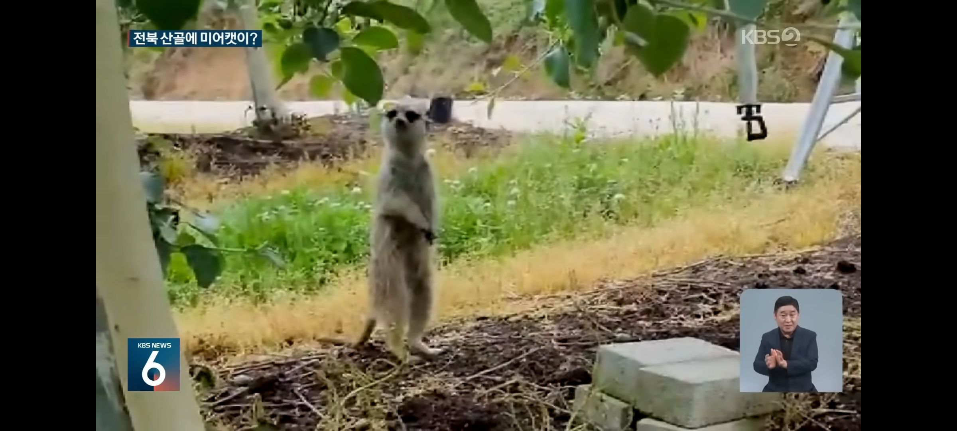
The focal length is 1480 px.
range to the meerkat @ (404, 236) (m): 1.745
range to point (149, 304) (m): 1.622
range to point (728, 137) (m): 1.752
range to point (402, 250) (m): 1.753
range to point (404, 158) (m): 1.742
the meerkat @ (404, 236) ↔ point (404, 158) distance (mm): 91
